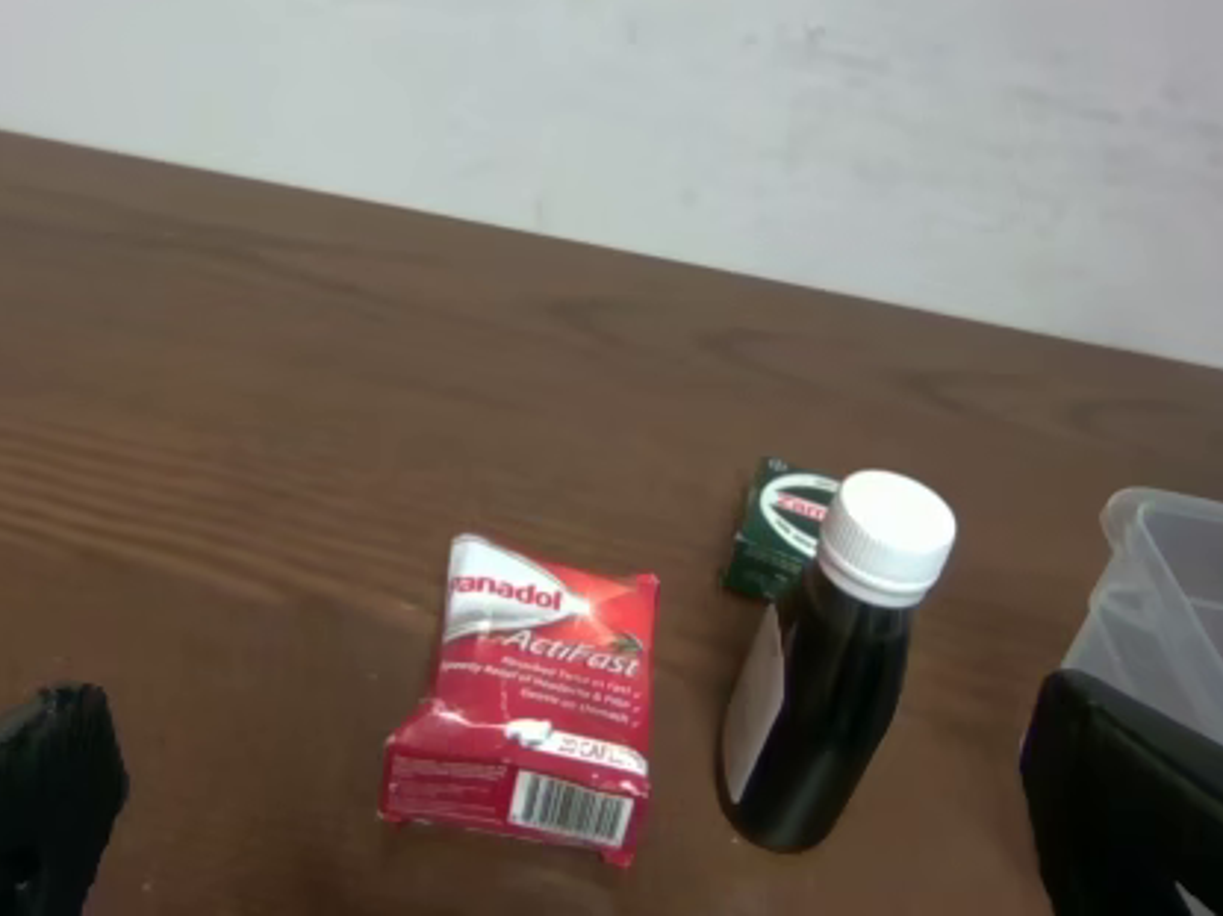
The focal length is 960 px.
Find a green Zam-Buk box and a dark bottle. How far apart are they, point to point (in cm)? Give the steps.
Green Zam-Buk box: at (788, 499), depth ≈ 37.4 cm
Dark bottle: at (826, 661), depth ≈ 23.8 cm
Gap across the image ≈ 3.4 cm
Depth gap = 37.4 - 23.8 = 13.6 cm
Straight-line distance = √(gap across the image² + depth gap²) = √(3.4² + 13.6²) = 14.0 cm
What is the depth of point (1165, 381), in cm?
58.9
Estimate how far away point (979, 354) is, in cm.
57.5
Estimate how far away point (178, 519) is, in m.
0.352
